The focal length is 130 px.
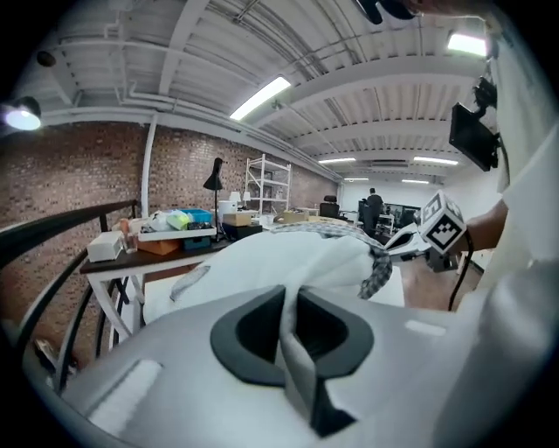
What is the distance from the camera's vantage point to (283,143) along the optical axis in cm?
338.7

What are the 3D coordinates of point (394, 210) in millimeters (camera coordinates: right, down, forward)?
(4652, -438, 4595)

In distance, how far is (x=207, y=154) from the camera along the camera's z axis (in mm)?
2384

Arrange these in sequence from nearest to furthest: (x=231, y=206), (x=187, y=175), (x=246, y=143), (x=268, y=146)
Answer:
1. (x=231, y=206)
2. (x=187, y=175)
3. (x=246, y=143)
4. (x=268, y=146)

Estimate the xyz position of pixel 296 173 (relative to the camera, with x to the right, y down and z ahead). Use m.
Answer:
(0.468, -1.686, 4.555)

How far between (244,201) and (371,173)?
527.7 cm

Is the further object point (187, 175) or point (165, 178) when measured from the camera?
point (187, 175)

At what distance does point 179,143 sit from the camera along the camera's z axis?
1.926m

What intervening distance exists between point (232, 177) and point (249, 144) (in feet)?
3.167

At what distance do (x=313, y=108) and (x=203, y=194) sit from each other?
288.8cm

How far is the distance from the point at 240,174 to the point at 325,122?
7.971 ft

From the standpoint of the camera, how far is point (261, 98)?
1358 mm

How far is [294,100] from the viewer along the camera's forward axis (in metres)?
1.703

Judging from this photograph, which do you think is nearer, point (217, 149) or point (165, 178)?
point (165, 178)

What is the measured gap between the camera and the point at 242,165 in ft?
9.960

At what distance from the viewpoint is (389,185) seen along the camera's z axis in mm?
4534

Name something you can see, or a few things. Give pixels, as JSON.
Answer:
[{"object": "white cloth", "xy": [288, 263]}]

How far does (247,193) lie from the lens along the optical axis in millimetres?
2604
